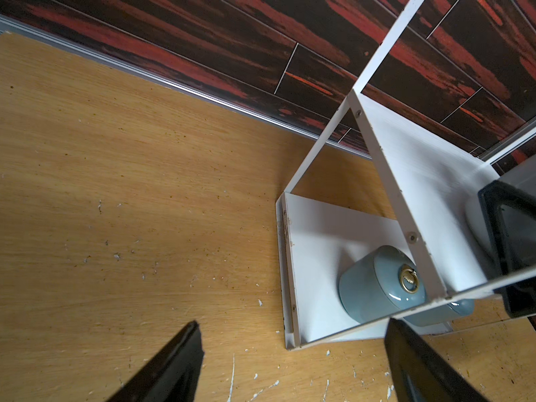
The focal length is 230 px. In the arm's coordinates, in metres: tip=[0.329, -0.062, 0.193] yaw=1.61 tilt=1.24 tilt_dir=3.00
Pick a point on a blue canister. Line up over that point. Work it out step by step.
Blue canister: pixel (372, 288)
Going straight down, the gripper lands at: (202, 378)
Offset right in the image ≈ 0.144 m
Offset up in the image ≈ 0.073 m
Image right, in the arm's axes = (cos(yaw), sin(yaw)) = (cos(1.61), sin(1.61)) = (-0.039, 0.999)
Image up, in the arm's axes = (-sin(yaw), cos(yaw)) = (-0.999, -0.039)
Move = offset right × image right + offset up × image up = 0.144 × (-0.039, 0.999) + 0.073 × (-0.999, -0.039) = (-0.079, 0.141) m
Target = tip + move = (0.329, -0.062) + (-0.079, 0.141) = (0.250, 0.079) m
Length of the move = √((-0.079)² + 0.141²) = 0.162 m
Lined up to begin with (within 0.02 m)? 0.162 ≥ 0.02, so no
